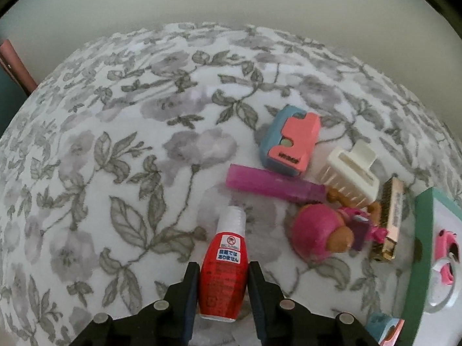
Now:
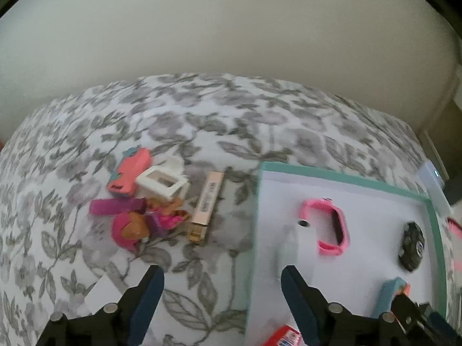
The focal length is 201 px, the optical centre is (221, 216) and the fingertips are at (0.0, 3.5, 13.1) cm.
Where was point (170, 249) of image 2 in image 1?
[350, 261]
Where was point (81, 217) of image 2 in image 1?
[203, 188]
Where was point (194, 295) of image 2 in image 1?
[363, 318]
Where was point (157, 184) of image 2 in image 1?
[357, 176]
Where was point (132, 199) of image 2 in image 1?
[301, 180]
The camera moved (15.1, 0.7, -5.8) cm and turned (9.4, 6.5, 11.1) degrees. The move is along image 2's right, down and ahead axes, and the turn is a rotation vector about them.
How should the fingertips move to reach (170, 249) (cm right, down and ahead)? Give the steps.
Match in image 1: (350, 261)
Lens distortion: too large to triangulate
Estimated depth ≈ 20.1 cm
Right of the camera = (x - centre x) * depth / focal length = (170 - 221) * 20.1 / 201 = -5.1 cm
Down from the camera = (y - centre y) * depth / focal length = (249 - 216) * 20.1 / 201 = 3.3 cm
Offset = (right, down, depth) - fingertips = (-5.1, 3.3, 20.1) - (0.0, 3.5, 13.1) = (-5.1, -0.2, 7.0) cm
Would the fingertips close on that exact spot? no
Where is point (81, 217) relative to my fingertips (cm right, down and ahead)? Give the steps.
Match in image 1: (203, 188)
Lens distortion: too large to triangulate
Estimated depth ≈ 22.0 cm
Right of the camera ≈ -18.6 cm
Down from the camera ≈ 0.1 cm
Offset = (right, down, depth) - fingertips = (-18.6, 0.1, 22.0) - (0.0, 3.5, 13.1) = (-18.6, -3.4, 8.9) cm
Would the fingertips close on that exact spot? no
